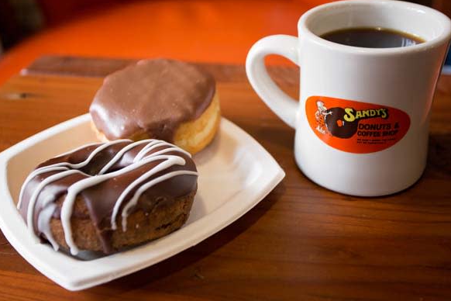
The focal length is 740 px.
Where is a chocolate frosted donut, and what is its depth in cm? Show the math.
Location: (108, 195)
Edge pixels: (22, 212), (197, 177)
Span in the image = √((197 − 22)² + (212 − 177)²) = 178 px
Actual span ≈ 8.6 cm
Depth = focal length × actual span / span in the image = 740 × 8.6 / 178 = 35.8 cm
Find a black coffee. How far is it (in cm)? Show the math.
Location: (372, 37)
Edge pixels: (320, 36), (424, 40)
Span in the image = √((424 − 320)² + (40 − 36)²) = 104 px
Actual span ≈ 5.8 cm
Depth = focal length × actual span / span in the image = 740 × 5.8 / 104 = 41.3 cm
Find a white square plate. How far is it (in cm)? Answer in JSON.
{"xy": [210, 209], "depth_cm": 40.0}
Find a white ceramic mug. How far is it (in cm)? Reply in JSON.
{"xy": [358, 94], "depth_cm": 36.9}
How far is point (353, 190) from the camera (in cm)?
40.1
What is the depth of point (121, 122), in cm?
41.7
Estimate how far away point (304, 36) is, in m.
0.379
